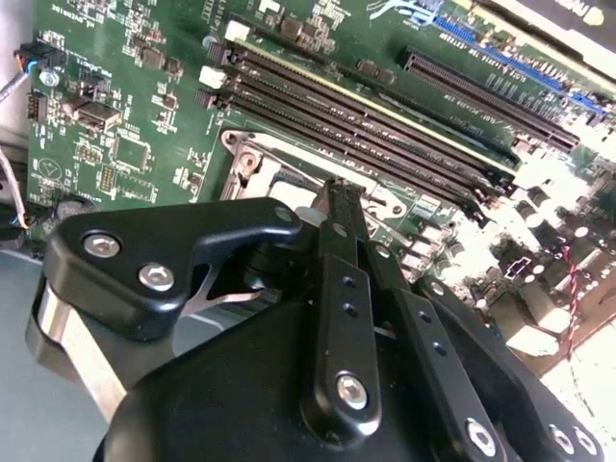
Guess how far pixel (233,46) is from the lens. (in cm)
About 15.3 cm.
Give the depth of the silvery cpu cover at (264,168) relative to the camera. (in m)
About 0.188 m.
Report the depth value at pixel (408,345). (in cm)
About 8.4 cm.
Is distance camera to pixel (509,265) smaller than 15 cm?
No.
